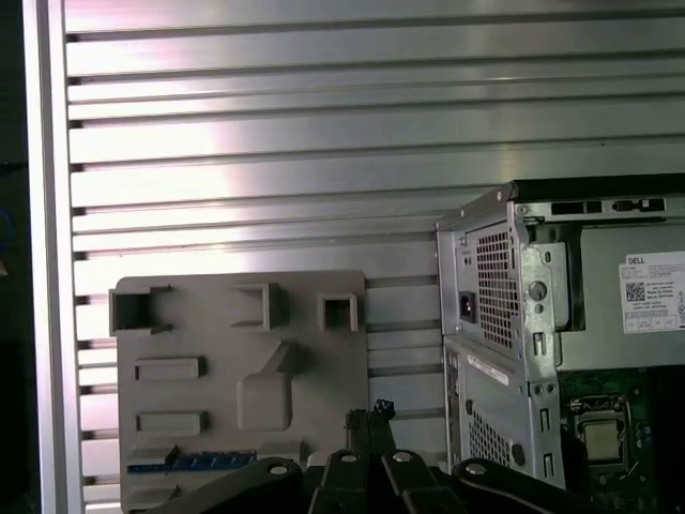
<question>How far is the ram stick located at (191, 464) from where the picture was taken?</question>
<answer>34.9 cm</answer>
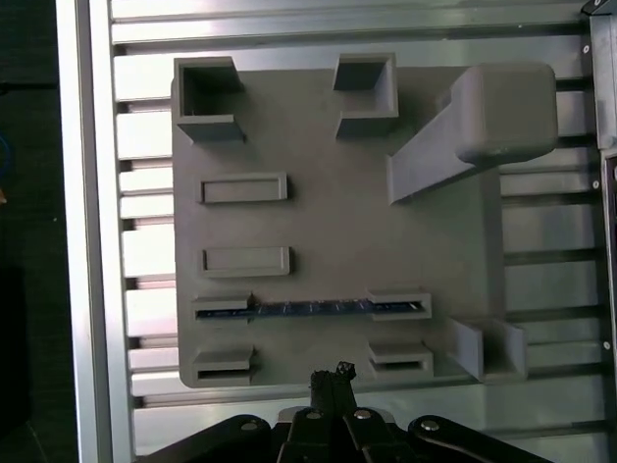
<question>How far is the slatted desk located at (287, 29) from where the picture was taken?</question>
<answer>26.7 cm</answer>
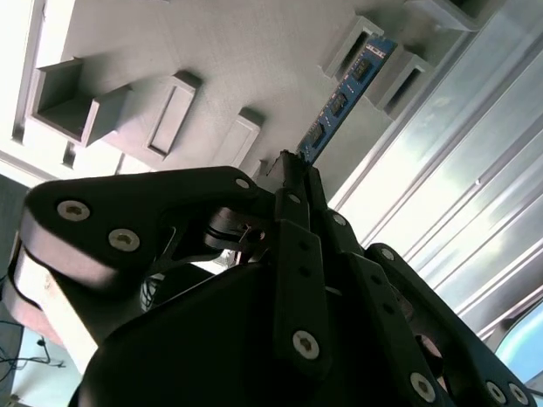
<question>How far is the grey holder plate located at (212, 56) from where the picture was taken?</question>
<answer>21.4 cm</answer>
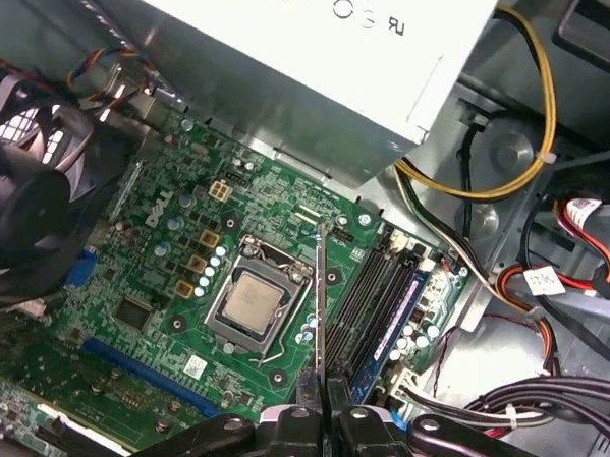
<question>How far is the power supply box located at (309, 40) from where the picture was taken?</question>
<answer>12.4 cm</answer>
